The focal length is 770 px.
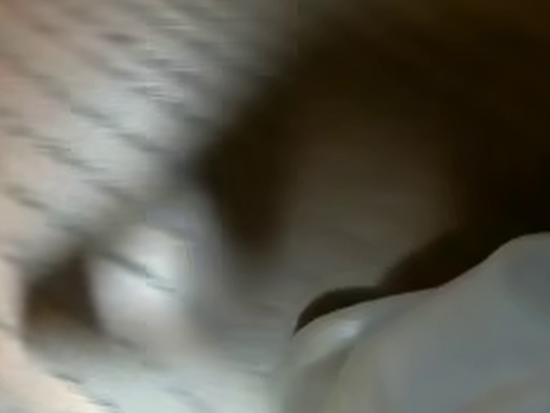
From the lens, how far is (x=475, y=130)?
3.49 inches

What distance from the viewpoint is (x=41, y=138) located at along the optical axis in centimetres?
10.0

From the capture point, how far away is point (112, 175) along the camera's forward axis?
99 mm

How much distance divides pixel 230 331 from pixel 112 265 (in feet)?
0.060

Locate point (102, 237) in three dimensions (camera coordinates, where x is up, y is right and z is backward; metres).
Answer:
(-0.004, -0.024, -0.103)

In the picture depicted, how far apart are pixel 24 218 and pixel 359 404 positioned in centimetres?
5.1

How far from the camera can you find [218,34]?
9.1cm

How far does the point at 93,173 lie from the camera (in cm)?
10.0

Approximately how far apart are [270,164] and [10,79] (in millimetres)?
37

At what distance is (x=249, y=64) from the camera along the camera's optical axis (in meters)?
0.091

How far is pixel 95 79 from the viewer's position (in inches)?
3.76

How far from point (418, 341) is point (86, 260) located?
45 mm

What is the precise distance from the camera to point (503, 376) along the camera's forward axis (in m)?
0.087

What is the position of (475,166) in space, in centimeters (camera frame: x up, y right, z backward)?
(0.4, 2.2, -9.0)

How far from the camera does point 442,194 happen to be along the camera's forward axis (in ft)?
0.301

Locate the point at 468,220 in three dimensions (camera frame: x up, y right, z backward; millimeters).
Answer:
(-2, 21, -92)

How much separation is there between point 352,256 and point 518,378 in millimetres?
22
